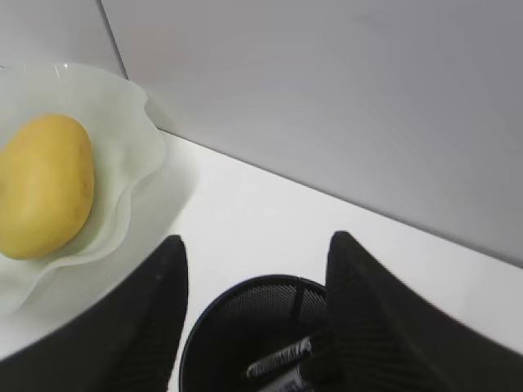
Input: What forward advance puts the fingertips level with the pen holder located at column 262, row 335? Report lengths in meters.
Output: roughly 0.036m
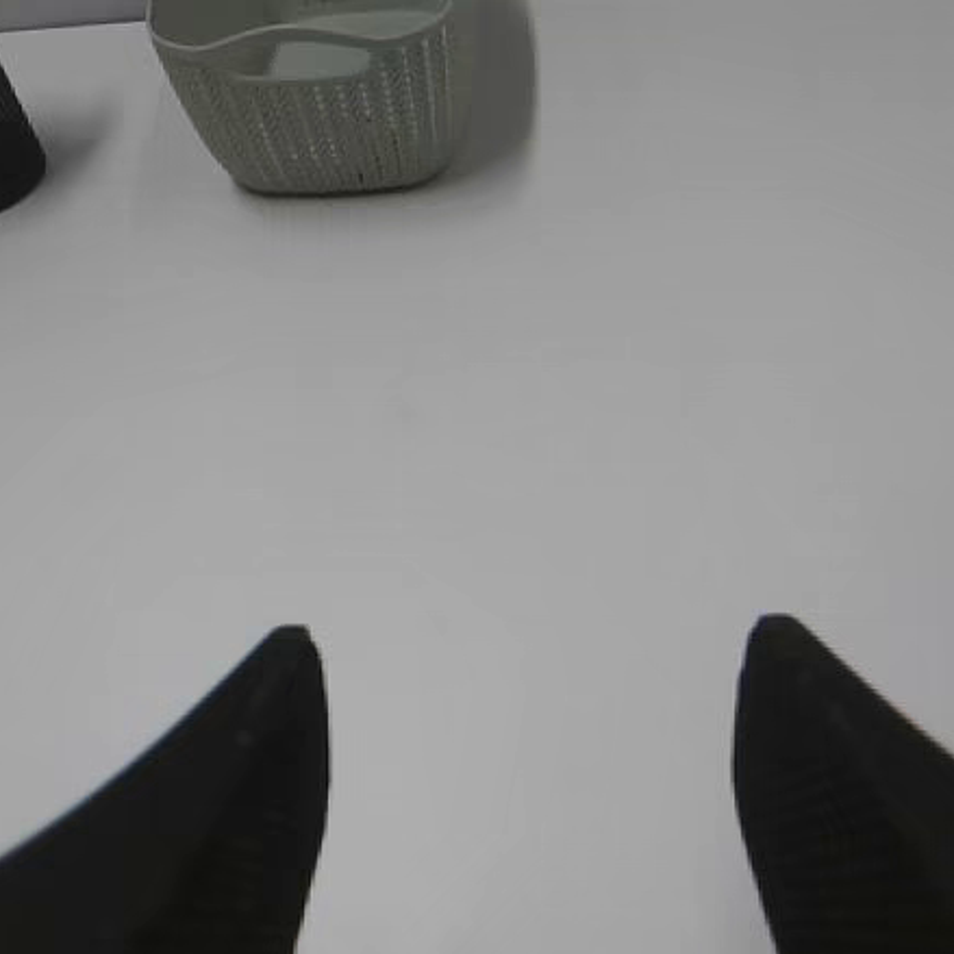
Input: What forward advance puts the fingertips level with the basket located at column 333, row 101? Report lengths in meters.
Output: roughly 0.420m
